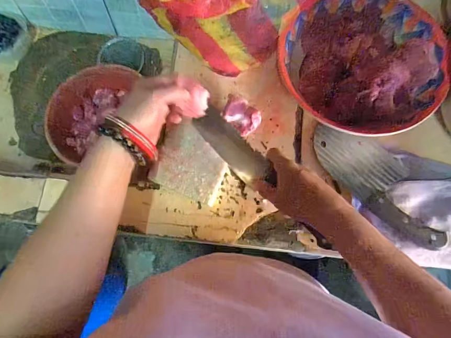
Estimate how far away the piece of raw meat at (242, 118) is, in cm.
48.6
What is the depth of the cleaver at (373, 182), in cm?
45.0
